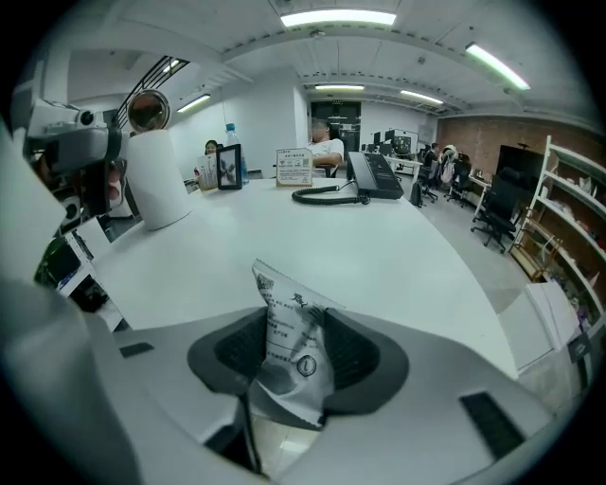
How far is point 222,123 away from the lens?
2968 mm

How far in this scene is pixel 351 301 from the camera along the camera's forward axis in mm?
115

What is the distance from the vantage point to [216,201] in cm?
37.7

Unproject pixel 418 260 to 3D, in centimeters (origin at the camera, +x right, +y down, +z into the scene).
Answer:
(14.4, 2.6, 14.7)

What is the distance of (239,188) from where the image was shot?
46.1cm

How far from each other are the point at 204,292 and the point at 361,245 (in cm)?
19.2

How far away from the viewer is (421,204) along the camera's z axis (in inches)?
88.35

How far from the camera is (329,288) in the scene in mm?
129

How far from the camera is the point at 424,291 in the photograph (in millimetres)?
112

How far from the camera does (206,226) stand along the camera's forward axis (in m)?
0.24

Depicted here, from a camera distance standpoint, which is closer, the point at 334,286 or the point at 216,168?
the point at 334,286

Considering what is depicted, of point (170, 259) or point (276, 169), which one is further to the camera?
point (276, 169)

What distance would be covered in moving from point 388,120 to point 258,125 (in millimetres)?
4351

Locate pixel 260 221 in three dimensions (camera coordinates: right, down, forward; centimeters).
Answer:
(-7.3, -3.3, 24.9)

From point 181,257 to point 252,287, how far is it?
136 millimetres

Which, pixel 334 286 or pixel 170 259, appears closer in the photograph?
pixel 334 286

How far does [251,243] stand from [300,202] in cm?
15.9
